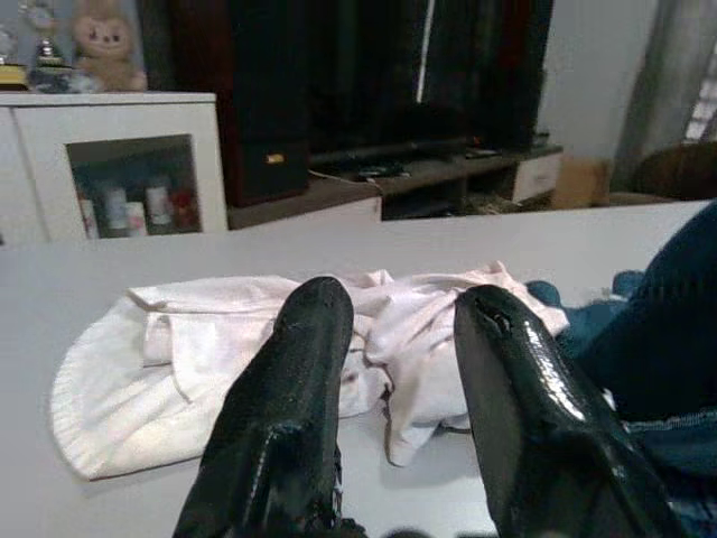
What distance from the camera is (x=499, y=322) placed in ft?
0.256

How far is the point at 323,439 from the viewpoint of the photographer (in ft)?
0.216

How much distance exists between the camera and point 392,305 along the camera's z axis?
0.284 m

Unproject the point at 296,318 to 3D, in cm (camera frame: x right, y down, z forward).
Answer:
(-1.2, 0.9, 8.1)

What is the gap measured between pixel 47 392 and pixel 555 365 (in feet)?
1.077

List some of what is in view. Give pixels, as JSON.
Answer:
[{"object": "dark speaker", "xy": [273, 157]}]

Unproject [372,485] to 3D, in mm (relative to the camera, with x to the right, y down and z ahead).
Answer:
(5, 108, 228)

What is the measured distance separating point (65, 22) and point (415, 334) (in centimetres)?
110.2

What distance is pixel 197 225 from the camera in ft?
3.320

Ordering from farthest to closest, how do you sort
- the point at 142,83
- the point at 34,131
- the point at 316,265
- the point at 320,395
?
the point at 142,83 → the point at 34,131 → the point at 316,265 → the point at 320,395

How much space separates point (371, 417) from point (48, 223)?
809 millimetres

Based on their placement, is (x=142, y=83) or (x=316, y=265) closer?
(x=316, y=265)

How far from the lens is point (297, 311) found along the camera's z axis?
0.276 feet

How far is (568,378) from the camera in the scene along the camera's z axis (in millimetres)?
66

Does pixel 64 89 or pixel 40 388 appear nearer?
pixel 40 388

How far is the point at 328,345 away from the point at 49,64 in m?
1.173

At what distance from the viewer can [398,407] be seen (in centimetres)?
25.3

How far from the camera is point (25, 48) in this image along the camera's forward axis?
3.049 ft
